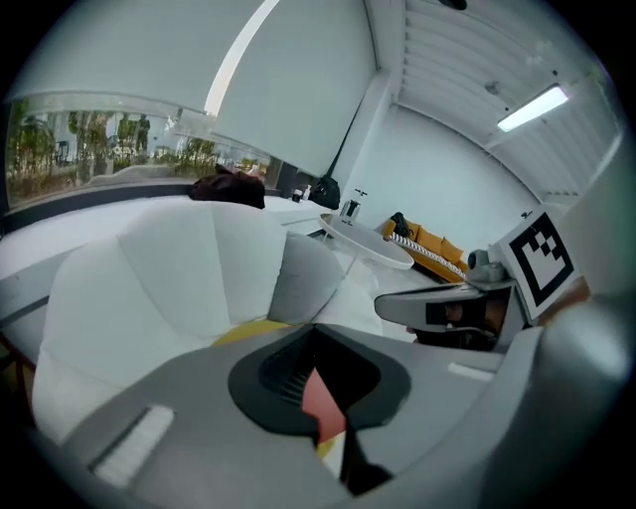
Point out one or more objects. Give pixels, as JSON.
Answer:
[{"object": "book", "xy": [320, 395]}]

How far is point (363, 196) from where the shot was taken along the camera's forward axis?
9.171 feet

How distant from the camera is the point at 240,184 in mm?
603

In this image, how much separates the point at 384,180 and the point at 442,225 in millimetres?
1471

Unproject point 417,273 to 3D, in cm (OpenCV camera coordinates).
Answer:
(169.5, 37.6, 209.0)

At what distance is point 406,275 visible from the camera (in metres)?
1.873

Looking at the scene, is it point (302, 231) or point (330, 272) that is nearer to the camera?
point (330, 272)

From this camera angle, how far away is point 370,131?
166.0cm

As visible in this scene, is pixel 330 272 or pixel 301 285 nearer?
pixel 301 285

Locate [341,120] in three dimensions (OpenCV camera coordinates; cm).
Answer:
(33.0, -145.4, 134.9)

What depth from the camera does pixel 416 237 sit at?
2.404 meters

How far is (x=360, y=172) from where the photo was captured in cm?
230.5

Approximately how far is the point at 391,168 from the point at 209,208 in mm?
3112

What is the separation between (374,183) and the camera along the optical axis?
2.650 metres

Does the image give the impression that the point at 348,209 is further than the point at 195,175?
Yes

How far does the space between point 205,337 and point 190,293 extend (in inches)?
4.77

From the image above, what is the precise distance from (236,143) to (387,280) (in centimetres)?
180.1

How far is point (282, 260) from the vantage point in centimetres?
47.8
